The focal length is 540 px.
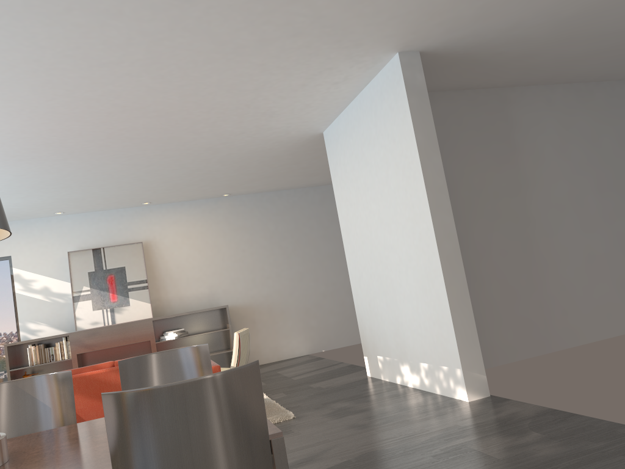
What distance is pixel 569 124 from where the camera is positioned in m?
6.71

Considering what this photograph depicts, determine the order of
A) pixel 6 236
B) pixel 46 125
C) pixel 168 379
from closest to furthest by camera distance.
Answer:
pixel 6 236
pixel 168 379
pixel 46 125

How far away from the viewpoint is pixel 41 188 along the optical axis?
7347mm

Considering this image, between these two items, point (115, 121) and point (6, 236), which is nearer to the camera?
point (6, 236)

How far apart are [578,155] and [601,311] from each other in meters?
1.90

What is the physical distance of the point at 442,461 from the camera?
10.8ft

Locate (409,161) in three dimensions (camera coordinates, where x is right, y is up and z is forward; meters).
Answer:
(0.90, 0.63, 5.00)

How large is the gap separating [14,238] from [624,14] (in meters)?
9.03

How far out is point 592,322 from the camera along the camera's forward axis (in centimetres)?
635

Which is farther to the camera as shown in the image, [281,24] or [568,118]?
[568,118]

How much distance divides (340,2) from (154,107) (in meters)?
2.22

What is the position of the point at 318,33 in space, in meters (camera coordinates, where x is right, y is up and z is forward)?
(0.05, 1.56, 4.31)

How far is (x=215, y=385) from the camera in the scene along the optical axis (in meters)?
1.56

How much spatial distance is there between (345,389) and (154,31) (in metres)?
4.20

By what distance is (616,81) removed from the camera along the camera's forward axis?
705 centimetres

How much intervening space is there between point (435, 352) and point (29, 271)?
23.1 ft

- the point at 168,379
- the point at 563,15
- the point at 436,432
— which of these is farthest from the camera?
the point at 563,15

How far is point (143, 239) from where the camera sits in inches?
377

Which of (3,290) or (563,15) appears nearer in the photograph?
(563,15)

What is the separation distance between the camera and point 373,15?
4.17 meters

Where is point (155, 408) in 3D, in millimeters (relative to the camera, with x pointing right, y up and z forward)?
(-437, -498, 1512)

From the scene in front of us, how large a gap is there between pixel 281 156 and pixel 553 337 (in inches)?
169

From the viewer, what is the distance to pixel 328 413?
201 inches
